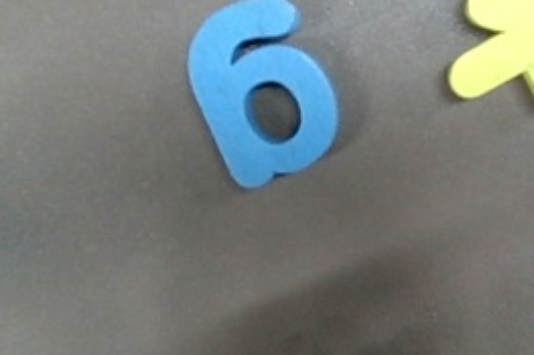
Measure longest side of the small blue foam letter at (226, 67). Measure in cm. Best guess, 3.3 cm.
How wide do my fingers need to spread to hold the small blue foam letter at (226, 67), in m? It measures about 0.023 m.
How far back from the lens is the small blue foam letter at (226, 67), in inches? It's 5.6 in away.
